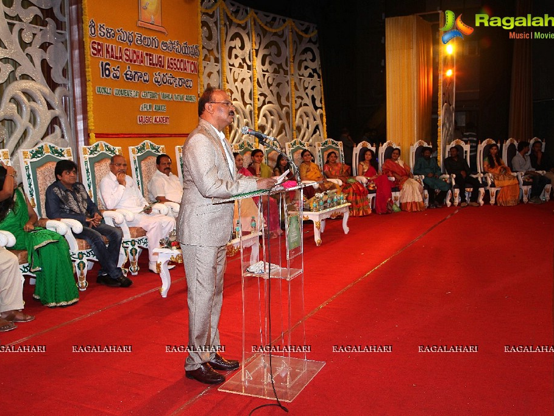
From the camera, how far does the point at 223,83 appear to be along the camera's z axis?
719 cm

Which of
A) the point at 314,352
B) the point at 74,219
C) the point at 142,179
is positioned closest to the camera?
the point at 314,352

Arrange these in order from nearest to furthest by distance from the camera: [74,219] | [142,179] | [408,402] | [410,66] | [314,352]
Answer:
[408,402] → [314,352] → [74,219] → [142,179] → [410,66]

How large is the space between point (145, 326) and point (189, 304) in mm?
1097

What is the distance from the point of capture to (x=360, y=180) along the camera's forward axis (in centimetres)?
776

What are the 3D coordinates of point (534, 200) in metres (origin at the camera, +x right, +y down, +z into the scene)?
(4.11, -0.11, 8.65)

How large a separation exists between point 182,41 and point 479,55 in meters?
6.93

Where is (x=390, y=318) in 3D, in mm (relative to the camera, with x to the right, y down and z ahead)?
(730, 712, 3499)

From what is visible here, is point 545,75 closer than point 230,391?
No

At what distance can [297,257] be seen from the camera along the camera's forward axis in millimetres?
2646

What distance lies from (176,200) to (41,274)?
1.80 metres

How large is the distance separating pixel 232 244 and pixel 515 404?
7.33 ft

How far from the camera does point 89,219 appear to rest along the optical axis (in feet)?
14.4

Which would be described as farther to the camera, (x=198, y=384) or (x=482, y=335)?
(x=482, y=335)

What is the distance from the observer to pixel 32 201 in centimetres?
438

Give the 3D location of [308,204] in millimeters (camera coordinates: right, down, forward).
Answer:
(338, -36, 5916)

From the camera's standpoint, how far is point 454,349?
2981 millimetres

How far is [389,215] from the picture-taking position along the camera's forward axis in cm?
781

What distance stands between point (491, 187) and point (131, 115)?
568cm

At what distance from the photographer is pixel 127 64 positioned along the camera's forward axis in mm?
5625

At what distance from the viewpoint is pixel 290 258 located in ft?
8.37

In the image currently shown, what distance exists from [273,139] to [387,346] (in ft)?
4.85

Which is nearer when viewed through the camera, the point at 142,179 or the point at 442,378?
the point at 442,378
